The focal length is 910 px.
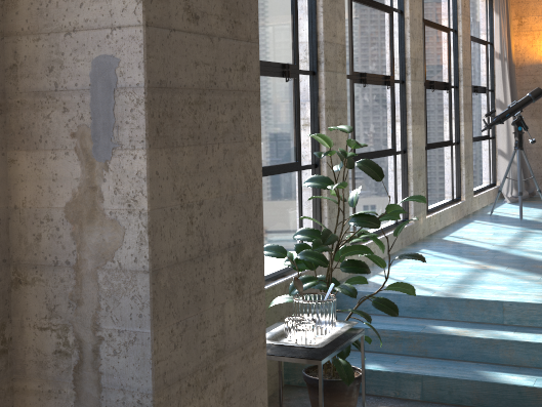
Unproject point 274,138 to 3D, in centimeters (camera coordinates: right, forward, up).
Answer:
(2, 551, 39)

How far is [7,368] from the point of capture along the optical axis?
319 centimetres

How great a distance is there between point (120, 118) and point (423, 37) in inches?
250

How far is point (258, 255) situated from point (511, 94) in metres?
9.11

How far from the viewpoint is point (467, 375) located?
515cm

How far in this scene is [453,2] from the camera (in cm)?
1007

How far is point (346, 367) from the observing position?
4.75 m

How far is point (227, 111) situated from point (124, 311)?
895mm

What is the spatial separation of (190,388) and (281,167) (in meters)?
2.55

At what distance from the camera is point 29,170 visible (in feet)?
10.2

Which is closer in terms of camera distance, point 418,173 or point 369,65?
point 369,65

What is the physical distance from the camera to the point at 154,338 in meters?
2.99

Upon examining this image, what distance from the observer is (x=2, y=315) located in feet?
10.3

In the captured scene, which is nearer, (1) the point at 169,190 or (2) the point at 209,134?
(1) the point at 169,190

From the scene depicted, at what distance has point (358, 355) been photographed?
5.60 meters

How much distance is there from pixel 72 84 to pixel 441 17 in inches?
281

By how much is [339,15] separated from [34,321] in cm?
387

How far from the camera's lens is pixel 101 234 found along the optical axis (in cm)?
302

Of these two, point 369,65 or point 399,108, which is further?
point 399,108

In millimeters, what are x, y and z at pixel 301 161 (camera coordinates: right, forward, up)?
(198, 5931, 275)

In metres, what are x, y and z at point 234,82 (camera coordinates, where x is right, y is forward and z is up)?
(-0.14, 3.50, 0.47)

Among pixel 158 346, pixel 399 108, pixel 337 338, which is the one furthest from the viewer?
pixel 399 108

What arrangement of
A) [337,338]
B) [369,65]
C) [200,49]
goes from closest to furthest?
[200,49] < [337,338] < [369,65]
